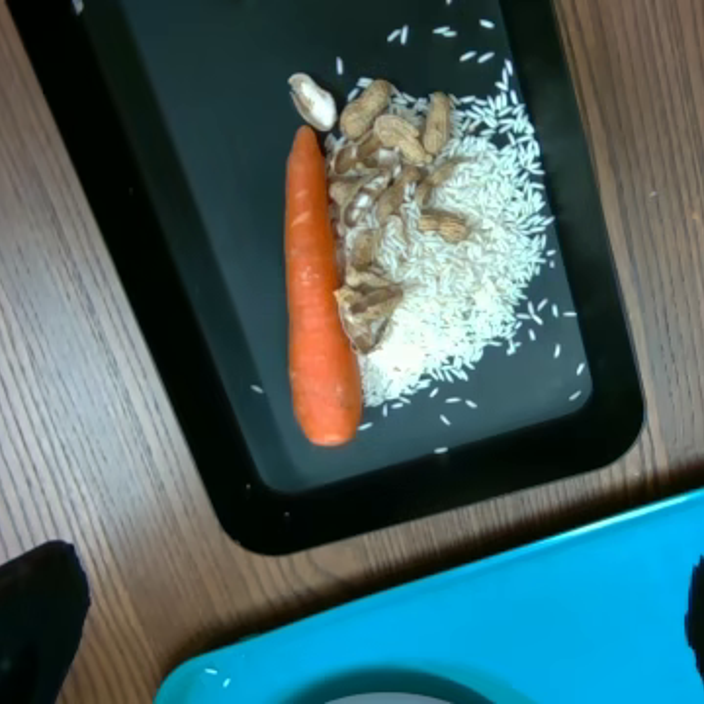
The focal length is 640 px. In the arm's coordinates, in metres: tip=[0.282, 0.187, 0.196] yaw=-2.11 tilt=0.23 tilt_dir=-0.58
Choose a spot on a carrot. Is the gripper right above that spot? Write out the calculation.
Carrot: pixel (323, 370)
Spot straight below the gripper: (384, 339)
Offset right in the picture ≈ -0.026 m
Offset up in the picture ≈ -0.012 m
Picture right, in the arm's axes = (cos(yaw), sin(yaw)) = (cos(-2.11), sin(-2.11)) = (-0.513, -0.858)
Picture up, in the arm's axes = (-sin(yaw), cos(yaw)) = (0.858, -0.513)
Move = offset right × picture right + offset up × picture up = -0.026 × (-0.513, -0.858) + (-0.012) × (0.858, -0.513) = (0.003, 0.028) m
Target = tip + move = (0.282, 0.187) + (0.003, 0.028) = (0.285, 0.215) m
Distance to move = √(0.003² + 0.028²) = 0.028 m
Lined up (within 0.02 m)? 0.028 ≥ 0.02, so no
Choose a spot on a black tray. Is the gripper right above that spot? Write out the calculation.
Black tray: pixel (155, 67)
Spot straight below the gripper: (384, 339)
Offset right in the picture ≈ -0.098 m
Offset up in the picture ≈ 0.111 m
Picture right, in the arm's axes = (cos(yaw), sin(yaw)) = (cos(-2.11), sin(-2.11)) = (-0.513, -0.858)
Picture up, in the arm's axes = (-sin(yaw), cos(yaw)) = (0.858, -0.513)
Move = offset right × picture right + offset up × picture up = -0.098 × (-0.513, -0.858) + 0.111 × (0.858, -0.513) = (0.146, 0.027) m
Target = tip + move = (0.282, 0.187) + (0.146, 0.027) = (0.428, 0.214) m
Distance to move = √(0.146² + 0.027²) = 0.148 m
Lined up (within 0.02 m)? 0.148 ≥ 0.02, so no
